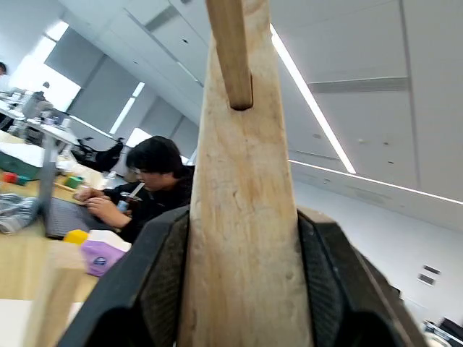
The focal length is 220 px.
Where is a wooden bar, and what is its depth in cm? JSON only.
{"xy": [226, 12], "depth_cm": 7.0}
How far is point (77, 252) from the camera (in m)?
0.192
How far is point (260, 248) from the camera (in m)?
0.080
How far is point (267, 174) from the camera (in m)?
0.092
